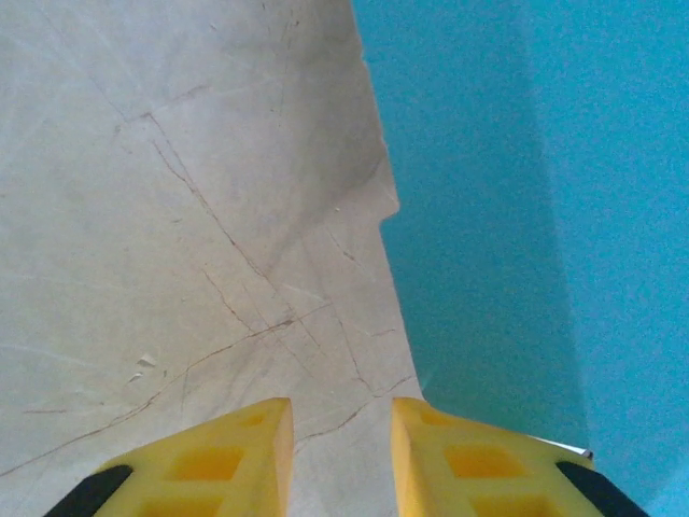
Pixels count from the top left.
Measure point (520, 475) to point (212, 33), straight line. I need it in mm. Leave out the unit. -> 85
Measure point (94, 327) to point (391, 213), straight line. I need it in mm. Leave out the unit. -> 76
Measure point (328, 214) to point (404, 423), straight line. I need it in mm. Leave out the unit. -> 50
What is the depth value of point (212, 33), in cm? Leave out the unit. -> 7.1
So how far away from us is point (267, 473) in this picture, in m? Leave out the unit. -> 0.064
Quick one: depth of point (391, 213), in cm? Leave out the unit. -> 11.7
